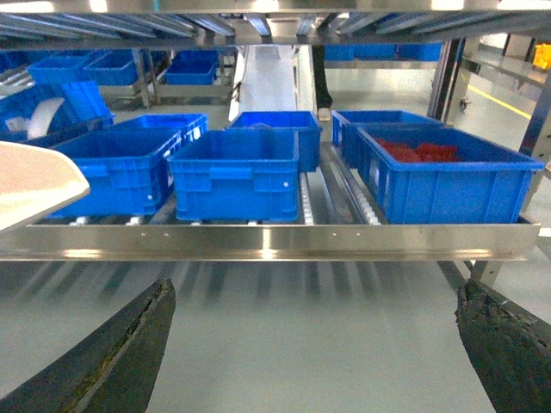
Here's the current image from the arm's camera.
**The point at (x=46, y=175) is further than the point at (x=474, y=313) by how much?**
7.0 inches

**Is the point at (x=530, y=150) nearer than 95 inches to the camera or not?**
yes

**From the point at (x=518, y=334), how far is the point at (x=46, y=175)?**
12.2 inches

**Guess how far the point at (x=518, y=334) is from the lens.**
3.0 inches

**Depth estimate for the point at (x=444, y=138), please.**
44.6 inches

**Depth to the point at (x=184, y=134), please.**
49.5 inches

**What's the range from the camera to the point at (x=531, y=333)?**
3.0 inches

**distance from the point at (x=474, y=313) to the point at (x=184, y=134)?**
50.2 inches

